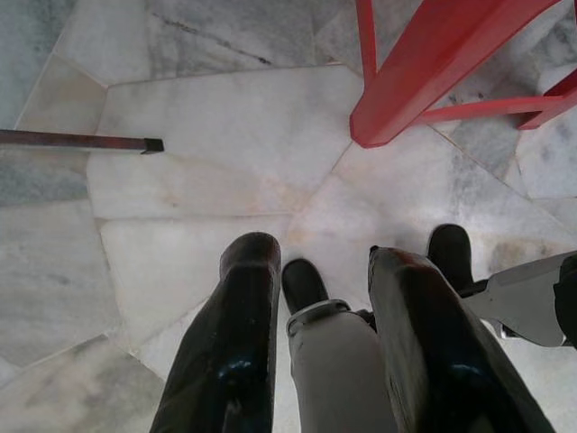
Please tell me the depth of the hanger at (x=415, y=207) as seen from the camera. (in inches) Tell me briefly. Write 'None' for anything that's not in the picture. None
Do you have the pale marble floor in sight? Reply YES or NO. YES
